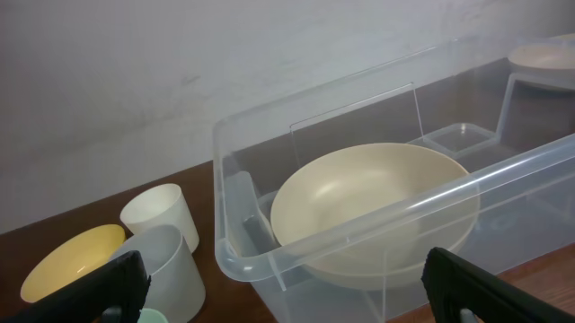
Input: depth of the surface at (490, 209)
A) 0.203 m B) 0.125 m
Output: A
Input: How far away does the surface at (249, 35) sit from the point where this was shot?
A) 1.909 m B) 3.595 m C) 1.014 m D) 0.539 m
Output: D
Input: What is the depth value of the surface at (34, 54)?
A) 0.984 m B) 0.240 m C) 0.118 m D) 0.486 m
Output: D
